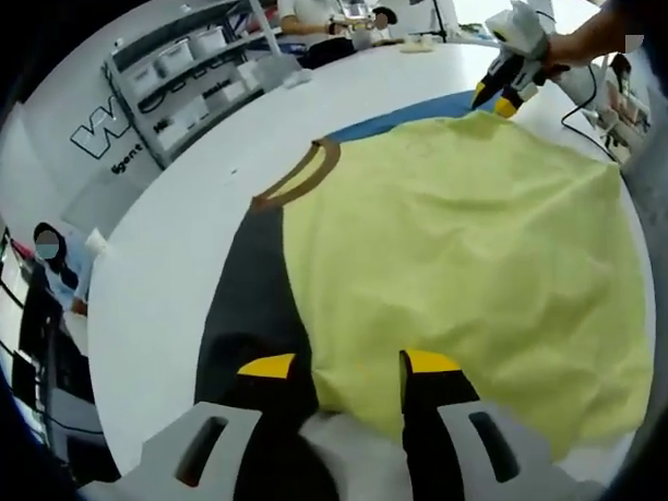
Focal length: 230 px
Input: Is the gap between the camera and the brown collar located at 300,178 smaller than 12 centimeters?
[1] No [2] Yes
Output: 1
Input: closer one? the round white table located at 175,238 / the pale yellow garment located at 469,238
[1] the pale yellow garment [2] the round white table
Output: 1
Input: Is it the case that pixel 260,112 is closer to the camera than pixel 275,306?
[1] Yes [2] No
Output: 2
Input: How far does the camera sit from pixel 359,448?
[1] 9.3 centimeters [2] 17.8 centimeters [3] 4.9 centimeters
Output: 1
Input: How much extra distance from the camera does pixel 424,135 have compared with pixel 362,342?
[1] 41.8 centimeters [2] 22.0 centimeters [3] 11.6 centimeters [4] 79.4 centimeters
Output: 3
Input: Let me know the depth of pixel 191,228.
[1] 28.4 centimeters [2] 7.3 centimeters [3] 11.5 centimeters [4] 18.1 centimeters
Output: 1
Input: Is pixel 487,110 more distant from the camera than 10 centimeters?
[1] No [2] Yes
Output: 2
